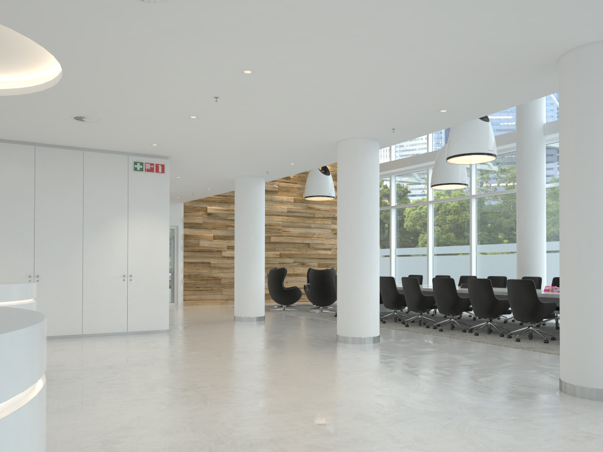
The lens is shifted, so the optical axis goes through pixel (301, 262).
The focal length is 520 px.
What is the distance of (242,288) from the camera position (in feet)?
36.4

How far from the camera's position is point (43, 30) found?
4.33m

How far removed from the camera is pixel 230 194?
16401 millimetres

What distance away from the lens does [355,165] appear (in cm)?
786

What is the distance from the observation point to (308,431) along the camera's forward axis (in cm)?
362

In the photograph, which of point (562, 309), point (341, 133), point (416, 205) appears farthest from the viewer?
point (416, 205)

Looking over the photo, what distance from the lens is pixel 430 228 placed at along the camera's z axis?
1597 cm

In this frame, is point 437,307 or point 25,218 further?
point 437,307

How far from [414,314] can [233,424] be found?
949 centimetres

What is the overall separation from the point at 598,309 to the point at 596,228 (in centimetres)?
69

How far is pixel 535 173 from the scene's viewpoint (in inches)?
485

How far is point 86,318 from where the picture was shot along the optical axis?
28.0 ft

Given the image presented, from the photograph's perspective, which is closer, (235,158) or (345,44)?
(345,44)

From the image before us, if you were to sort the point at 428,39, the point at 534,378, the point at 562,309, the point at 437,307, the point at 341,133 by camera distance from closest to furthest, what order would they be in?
1. the point at 428,39
2. the point at 562,309
3. the point at 534,378
4. the point at 341,133
5. the point at 437,307

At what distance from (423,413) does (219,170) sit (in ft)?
24.8

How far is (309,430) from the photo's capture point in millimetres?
3648

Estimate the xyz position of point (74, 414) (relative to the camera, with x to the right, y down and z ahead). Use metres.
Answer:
(-1.76, 1.18, 4.05)

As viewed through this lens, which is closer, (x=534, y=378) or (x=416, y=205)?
(x=534, y=378)

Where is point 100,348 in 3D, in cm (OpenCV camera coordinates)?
(-284, 122, 739)

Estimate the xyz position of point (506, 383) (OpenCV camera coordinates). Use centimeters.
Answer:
(202, 120, 515)

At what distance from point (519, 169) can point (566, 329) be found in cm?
878

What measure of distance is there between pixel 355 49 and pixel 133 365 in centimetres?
420

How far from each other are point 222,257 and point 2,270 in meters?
8.57
